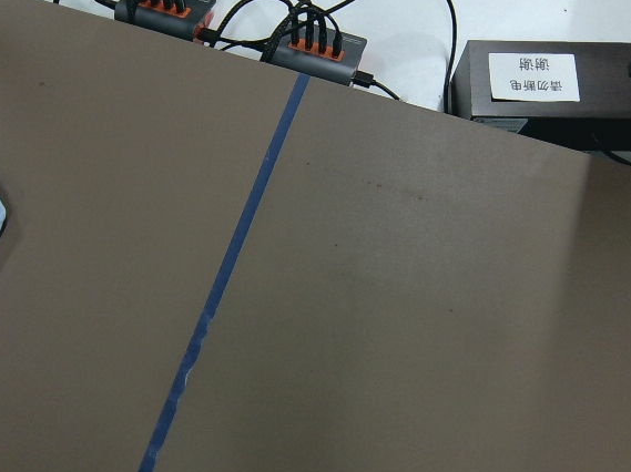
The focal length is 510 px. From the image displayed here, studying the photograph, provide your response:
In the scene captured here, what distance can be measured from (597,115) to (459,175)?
158 mm

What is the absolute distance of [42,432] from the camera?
1.218 feet

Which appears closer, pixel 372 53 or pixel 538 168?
pixel 538 168

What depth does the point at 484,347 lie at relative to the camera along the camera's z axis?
0.383 meters

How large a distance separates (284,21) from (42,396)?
0.382 metres

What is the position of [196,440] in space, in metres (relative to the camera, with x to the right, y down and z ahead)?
(-0.086, 0.148, 0.368)

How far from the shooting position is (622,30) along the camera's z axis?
1.855 ft

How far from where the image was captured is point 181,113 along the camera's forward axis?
1.440 feet

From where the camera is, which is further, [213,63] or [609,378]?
[213,63]

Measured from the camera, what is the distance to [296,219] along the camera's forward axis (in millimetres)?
412

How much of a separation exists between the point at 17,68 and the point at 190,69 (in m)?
0.155

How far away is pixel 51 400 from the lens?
378 mm

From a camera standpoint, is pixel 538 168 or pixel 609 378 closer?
pixel 609 378

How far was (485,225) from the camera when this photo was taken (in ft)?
1.338

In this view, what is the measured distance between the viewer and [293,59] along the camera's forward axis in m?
0.530

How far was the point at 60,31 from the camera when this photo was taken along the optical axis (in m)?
0.463

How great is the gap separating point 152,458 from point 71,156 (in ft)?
0.825

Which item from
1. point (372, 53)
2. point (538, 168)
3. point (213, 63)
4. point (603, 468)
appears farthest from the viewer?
point (372, 53)

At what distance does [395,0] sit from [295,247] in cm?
34.0

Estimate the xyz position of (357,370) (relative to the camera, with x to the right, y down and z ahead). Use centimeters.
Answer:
(3.1, 10.0, 38.0)

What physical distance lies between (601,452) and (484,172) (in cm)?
22.4

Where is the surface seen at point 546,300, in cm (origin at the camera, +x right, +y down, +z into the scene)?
(17.6, 5.0, 39.1)

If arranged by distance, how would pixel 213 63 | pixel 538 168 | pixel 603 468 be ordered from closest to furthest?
pixel 603 468 → pixel 538 168 → pixel 213 63
